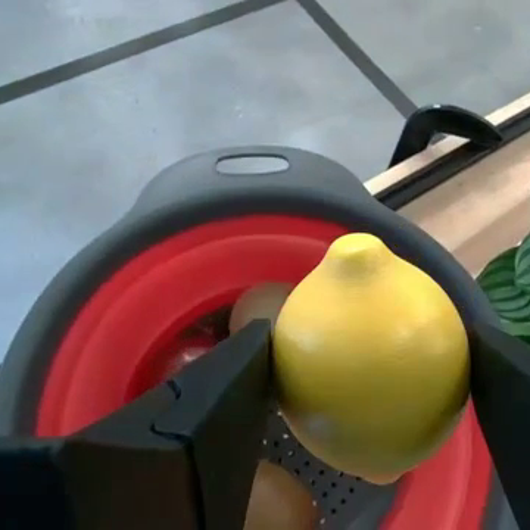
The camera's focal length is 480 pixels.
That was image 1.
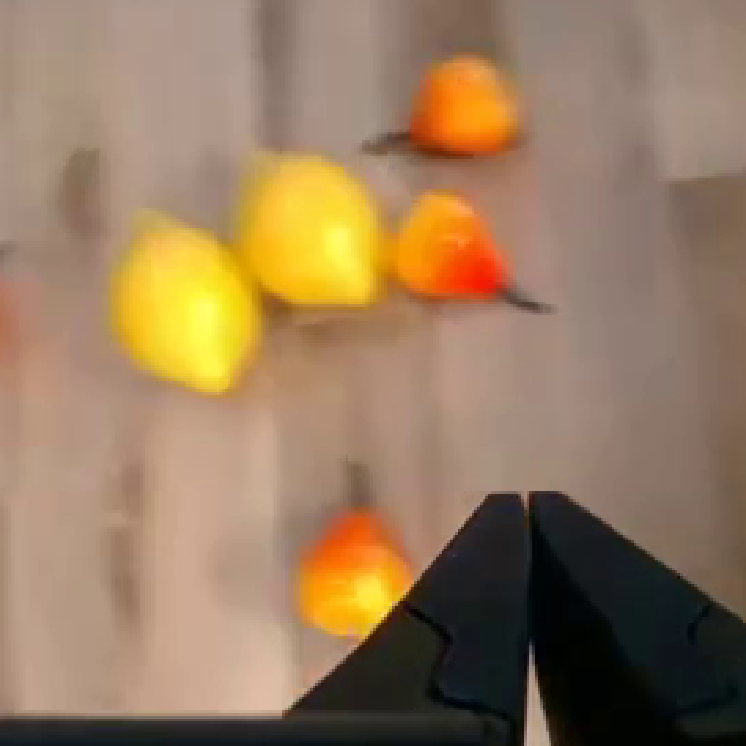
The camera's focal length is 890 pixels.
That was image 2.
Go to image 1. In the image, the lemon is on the right.
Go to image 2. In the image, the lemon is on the left.
